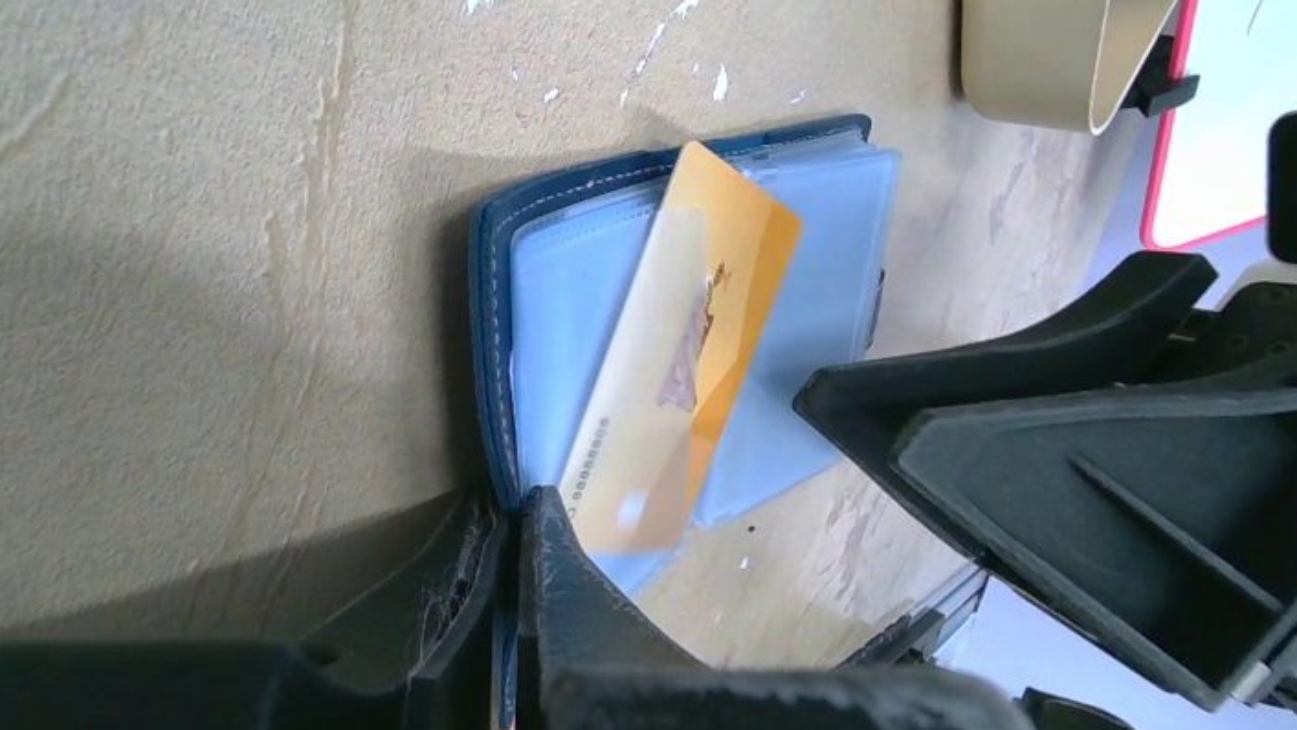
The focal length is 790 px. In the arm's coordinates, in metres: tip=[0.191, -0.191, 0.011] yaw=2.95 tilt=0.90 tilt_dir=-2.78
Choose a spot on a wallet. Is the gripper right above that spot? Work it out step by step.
Wallet: pixel (558, 232)
Going straight down, the gripper lands at: (485, 489)
Offset right in the picture ≈ 0.007 m
Offset up in the picture ≈ 0.051 m
Picture right, in the arm's axes = (cos(yaw), sin(yaw)) = (cos(2.95), sin(2.95)) = (-0.982, 0.190)
Picture up, in the arm's axes = (-sin(yaw), cos(yaw)) = (-0.190, -0.982)
Move = offset right × picture right + offset up × picture up = 0.007 × (-0.982, 0.190) + 0.051 × (-0.190, -0.982) = (-0.017, -0.049) m
Goal = tip + move = (0.191, -0.191) + (-0.017, -0.049) = (0.174, -0.240) m
Length of the move = √((-0.017)² + (-0.049)²) = 0.052 m
Lined up (within 0.02 m)? 0.052 ≥ 0.02, so no
